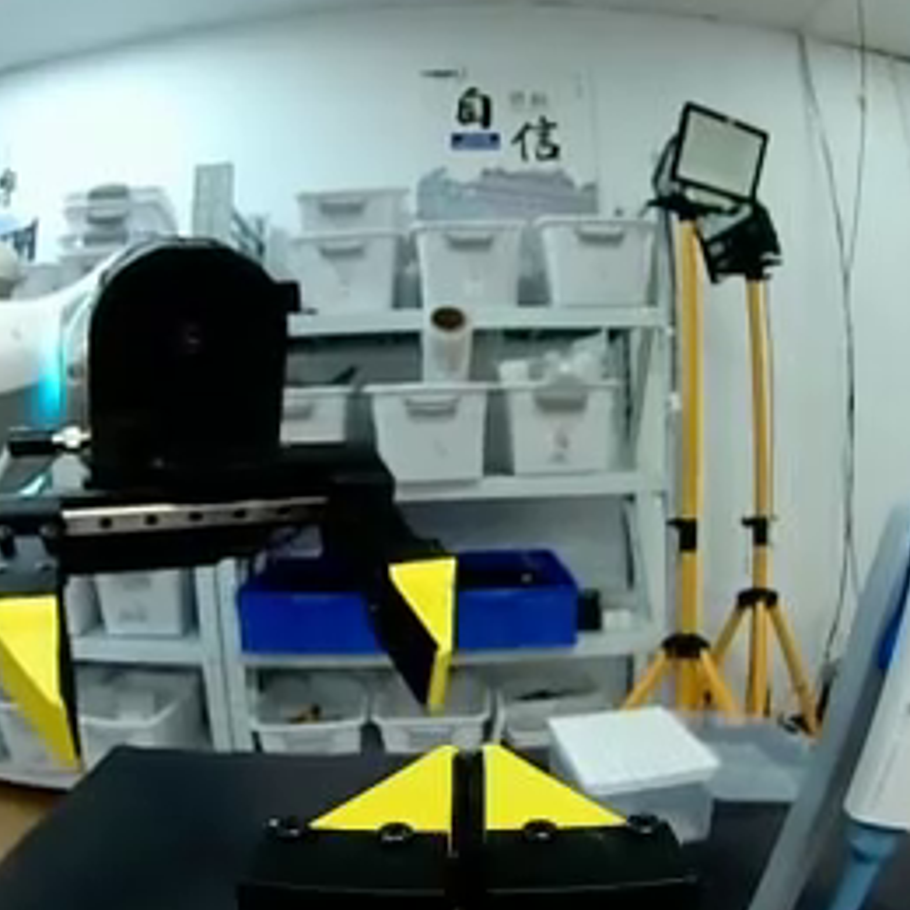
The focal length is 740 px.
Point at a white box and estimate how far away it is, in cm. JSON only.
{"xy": [432, 428], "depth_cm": 172.4}
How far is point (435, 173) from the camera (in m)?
2.278
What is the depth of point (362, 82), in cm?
224.5
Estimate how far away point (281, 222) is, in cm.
226.5
